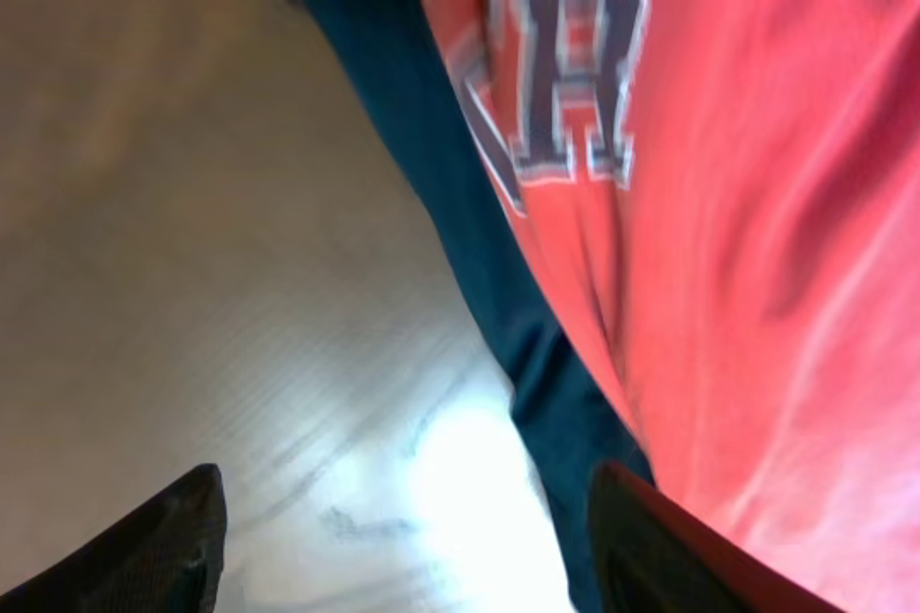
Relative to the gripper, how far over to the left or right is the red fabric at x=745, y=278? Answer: right: 9.5 centimetres
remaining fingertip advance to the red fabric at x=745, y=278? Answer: ~7.0 centimetres
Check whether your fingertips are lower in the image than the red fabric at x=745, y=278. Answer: yes
